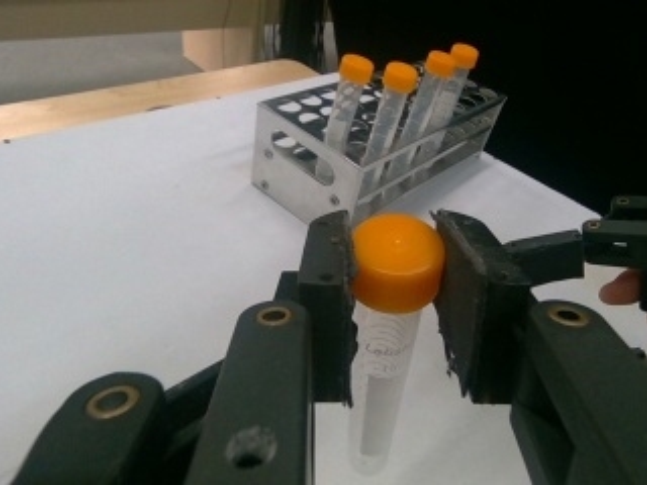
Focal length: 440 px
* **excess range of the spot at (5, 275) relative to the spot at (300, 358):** 21 cm
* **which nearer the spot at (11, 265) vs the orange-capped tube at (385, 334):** the orange-capped tube at (385, 334)
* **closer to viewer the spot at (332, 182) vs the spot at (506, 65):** the spot at (332, 182)
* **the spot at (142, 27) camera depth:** 146 cm
